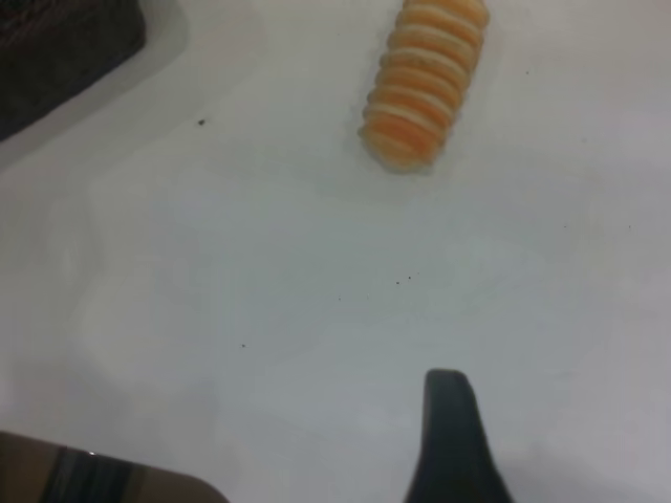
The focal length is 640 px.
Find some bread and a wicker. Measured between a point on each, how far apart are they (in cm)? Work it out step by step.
Bread: pixel (427, 65), depth: about 42.9 cm
Wicker: pixel (59, 44), depth: about 44.5 cm
Offset in the image plane: about 25.3 cm
Depth offset = 44.5 - 42.9 = 1.6 cm
Total distance = sqrt(offset in the image plane^2 + depth offset^2) = sqrt(25.3^2 + 1.6^2) = 25.4 cm
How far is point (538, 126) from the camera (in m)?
0.454
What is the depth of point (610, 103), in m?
0.453
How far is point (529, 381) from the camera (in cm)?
40.3
